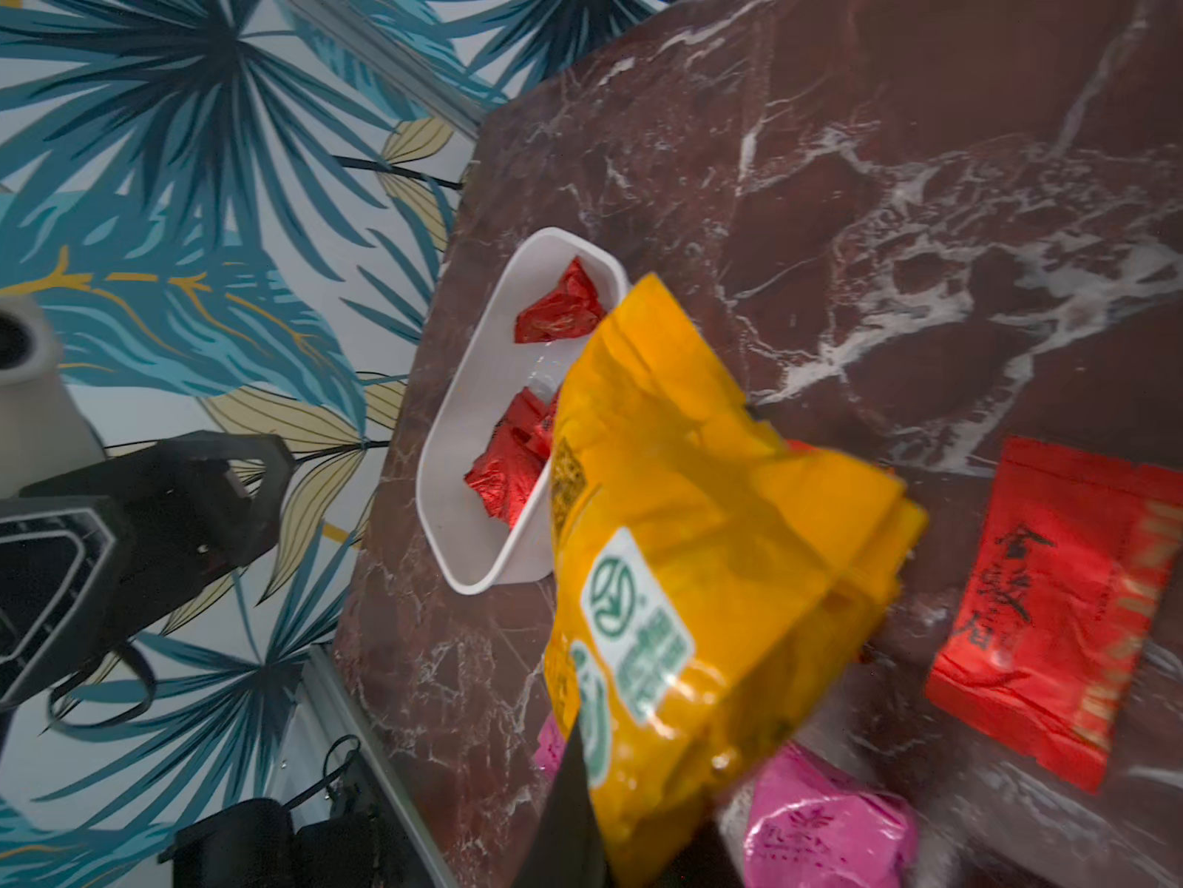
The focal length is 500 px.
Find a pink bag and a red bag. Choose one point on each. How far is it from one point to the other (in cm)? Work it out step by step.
Pink bag: pixel (828, 834), depth ≈ 18.3 cm
Red bag: pixel (1089, 519), depth ≈ 18.3 cm
Offset across the image ≈ 14.4 cm
Depth offset = 18.3 − 18.3 = 0.0 cm
Total distance = √(offset across the image² + depth offset²) = √(14.4² + 0.0²) = 14.4 cm
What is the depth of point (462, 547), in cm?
40.0
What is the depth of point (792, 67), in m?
0.335
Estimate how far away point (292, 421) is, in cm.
64.1
